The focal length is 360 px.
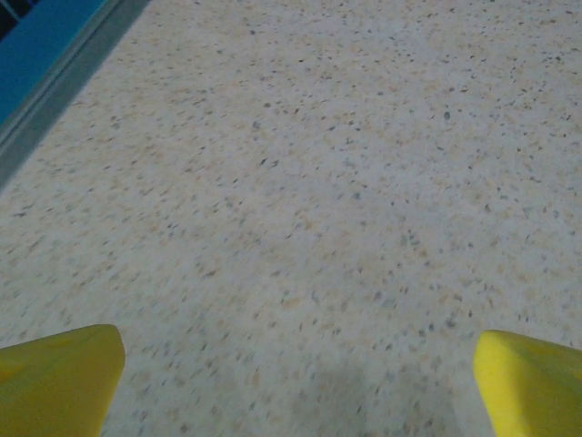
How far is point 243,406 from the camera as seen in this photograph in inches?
5.36

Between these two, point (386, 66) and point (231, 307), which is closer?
point (231, 307)

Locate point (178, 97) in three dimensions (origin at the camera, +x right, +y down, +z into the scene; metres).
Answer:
(-0.068, -0.073, 0.214)

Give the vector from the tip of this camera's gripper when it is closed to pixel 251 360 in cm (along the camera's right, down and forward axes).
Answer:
(-1.7, 2.3, 5.0)

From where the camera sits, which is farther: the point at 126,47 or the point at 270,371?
the point at 126,47

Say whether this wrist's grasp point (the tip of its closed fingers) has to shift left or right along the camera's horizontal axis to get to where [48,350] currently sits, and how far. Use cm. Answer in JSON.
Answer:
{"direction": "left", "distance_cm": 5.3}

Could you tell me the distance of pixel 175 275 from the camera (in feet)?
0.535

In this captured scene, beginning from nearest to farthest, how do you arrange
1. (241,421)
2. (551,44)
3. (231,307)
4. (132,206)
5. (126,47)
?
(241,421) < (231,307) < (132,206) < (551,44) < (126,47)

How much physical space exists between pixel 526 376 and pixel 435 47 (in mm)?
199

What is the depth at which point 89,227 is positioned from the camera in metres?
0.180

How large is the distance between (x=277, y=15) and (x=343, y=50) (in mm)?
58

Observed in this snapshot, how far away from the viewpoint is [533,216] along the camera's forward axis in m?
0.159

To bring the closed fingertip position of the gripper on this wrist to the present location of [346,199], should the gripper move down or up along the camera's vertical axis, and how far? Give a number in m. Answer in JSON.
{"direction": "up", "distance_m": 0.043}

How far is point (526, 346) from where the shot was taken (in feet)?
0.257

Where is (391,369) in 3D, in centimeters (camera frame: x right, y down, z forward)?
(3.9, 5.9, 13.7)

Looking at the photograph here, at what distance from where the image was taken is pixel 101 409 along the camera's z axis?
0.282 ft

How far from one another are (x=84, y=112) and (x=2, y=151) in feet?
0.184

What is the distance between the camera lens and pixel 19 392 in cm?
6.2

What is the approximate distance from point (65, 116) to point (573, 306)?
28.3 centimetres

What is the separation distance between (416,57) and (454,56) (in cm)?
2.2

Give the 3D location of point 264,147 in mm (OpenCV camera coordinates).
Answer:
(-14, -38, 191)

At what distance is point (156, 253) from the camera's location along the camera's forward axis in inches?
6.66

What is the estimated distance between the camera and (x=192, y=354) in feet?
0.481

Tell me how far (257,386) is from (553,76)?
221mm

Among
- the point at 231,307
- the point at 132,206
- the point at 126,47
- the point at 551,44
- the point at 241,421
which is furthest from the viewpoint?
the point at 126,47

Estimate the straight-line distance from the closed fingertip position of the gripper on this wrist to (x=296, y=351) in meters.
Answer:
0.054

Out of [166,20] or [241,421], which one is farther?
[166,20]
